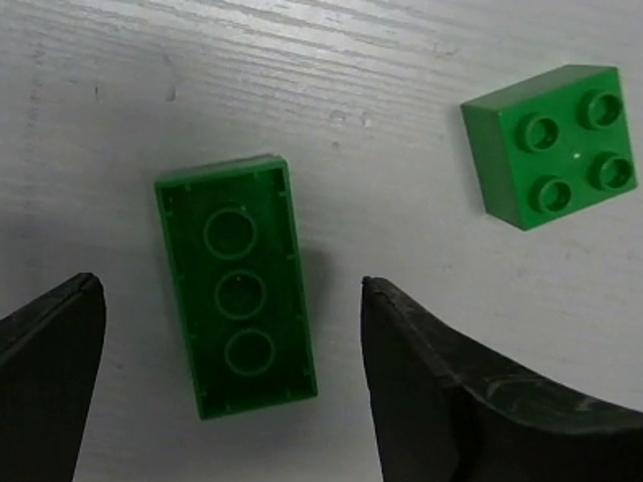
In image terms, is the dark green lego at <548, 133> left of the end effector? No.
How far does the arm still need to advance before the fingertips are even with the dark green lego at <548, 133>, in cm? That'd be 3.0 cm.
